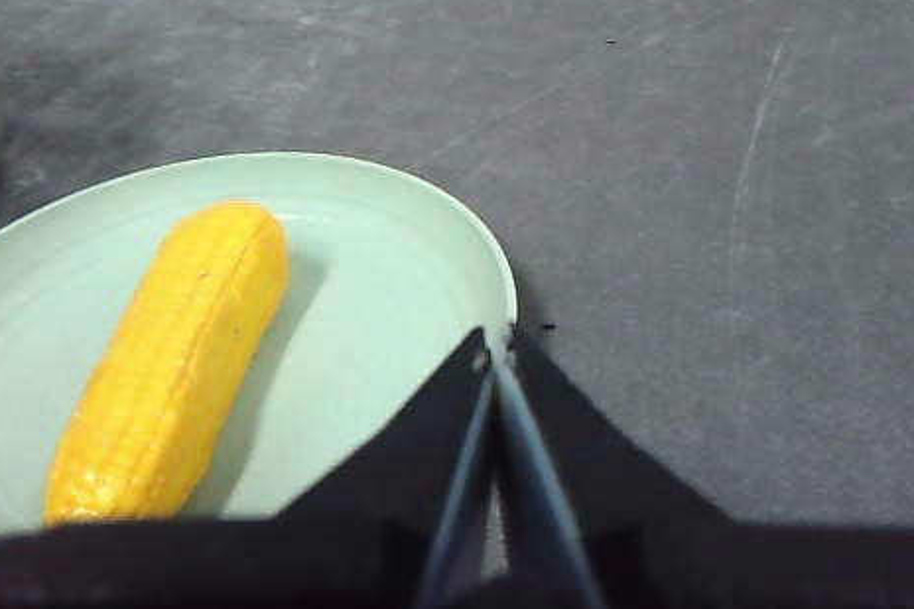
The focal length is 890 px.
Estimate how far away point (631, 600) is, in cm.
6.0
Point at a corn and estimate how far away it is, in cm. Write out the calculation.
Position in the image: (176, 359)
Opposite edges: (108, 343), (233, 401)
Size in the image = √((233 - 108)² + (401 - 343)²) = 138 px
Actual size ≈ 4.0 cm
Distance from the camera = focal length · actual size / size in the image = 890 · 4.0 / 138 = 25.8 cm
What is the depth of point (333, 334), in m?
0.309
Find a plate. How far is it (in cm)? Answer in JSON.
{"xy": [412, 278], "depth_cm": 32.8}
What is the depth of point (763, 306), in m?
0.322
